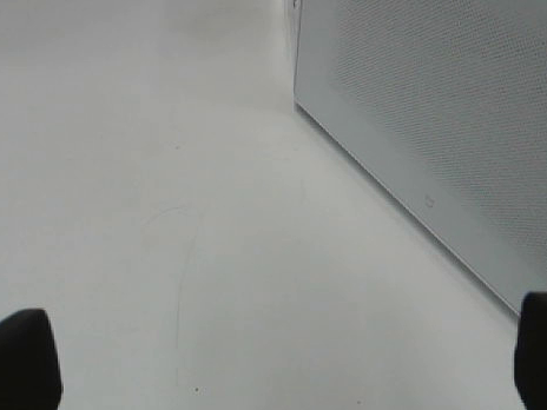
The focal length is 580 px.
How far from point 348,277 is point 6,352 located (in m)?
0.337

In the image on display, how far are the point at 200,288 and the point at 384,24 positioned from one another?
8.80 inches

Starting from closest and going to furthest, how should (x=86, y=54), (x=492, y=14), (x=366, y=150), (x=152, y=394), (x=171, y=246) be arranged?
1. (x=492, y=14)
2. (x=152, y=394)
3. (x=171, y=246)
4. (x=366, y=150)
5. (x=86, y=54)

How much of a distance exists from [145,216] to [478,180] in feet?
0.814

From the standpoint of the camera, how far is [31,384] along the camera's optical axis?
11.0 centimetres

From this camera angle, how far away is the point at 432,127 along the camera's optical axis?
39.5 centimetres

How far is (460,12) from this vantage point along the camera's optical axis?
1.105 feet

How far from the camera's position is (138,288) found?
0.412m

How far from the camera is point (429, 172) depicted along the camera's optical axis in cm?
42.0

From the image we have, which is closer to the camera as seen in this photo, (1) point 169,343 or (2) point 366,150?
(1) point 169,343

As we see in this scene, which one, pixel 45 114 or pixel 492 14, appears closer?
pixel 492 14

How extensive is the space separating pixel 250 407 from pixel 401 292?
0.135 m

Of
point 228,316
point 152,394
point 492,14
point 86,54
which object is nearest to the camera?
point 492,14

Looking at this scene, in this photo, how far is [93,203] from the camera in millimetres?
466

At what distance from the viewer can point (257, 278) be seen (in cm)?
42.0

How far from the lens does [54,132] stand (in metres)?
0.522

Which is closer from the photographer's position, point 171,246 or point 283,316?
point 283,316

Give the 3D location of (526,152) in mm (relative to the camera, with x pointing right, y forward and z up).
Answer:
(145, 332, 30)

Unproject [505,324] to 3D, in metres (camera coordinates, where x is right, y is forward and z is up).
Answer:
(0.159, 0.398, -0.082)

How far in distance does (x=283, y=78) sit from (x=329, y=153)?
117 mm

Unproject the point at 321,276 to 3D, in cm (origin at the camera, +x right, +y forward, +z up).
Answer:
(3.5, 42.2, -5.2)

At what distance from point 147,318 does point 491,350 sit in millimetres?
230

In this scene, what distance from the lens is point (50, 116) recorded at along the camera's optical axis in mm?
537
